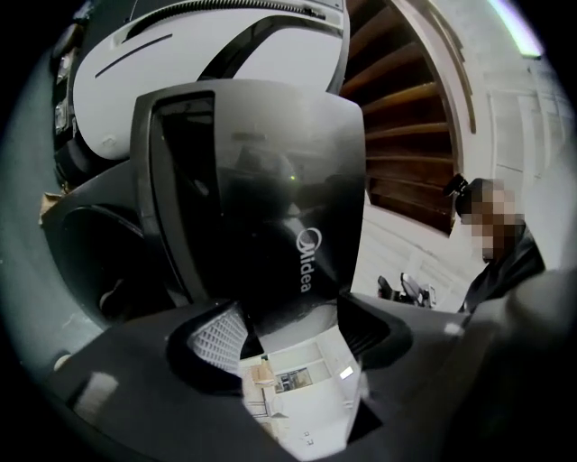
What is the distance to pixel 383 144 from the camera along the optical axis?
110.2cm

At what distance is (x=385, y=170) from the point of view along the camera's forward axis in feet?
4.303

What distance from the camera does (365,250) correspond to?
230.3 cm

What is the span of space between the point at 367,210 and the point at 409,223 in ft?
2.279

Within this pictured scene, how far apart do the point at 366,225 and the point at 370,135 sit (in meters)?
1.310

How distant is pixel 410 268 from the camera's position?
1.311 meters

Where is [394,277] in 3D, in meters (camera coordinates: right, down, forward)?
(1.588, 0.720, 1.715)

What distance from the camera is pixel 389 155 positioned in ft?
3.553

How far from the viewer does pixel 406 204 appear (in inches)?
54.45

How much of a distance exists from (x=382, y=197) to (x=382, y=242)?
27.83 inches

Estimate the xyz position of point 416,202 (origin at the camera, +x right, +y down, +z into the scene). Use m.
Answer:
(1.351, -0.297, 1.137)

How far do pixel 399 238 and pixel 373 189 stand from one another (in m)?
0.773

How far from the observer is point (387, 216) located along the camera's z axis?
1.538 meters

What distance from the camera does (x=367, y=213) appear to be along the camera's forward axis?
188.0 cm

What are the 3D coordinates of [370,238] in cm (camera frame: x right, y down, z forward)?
(140.2, 14.6, 215.4)

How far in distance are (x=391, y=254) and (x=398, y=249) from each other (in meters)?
0.152

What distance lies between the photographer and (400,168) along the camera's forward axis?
111.7cm
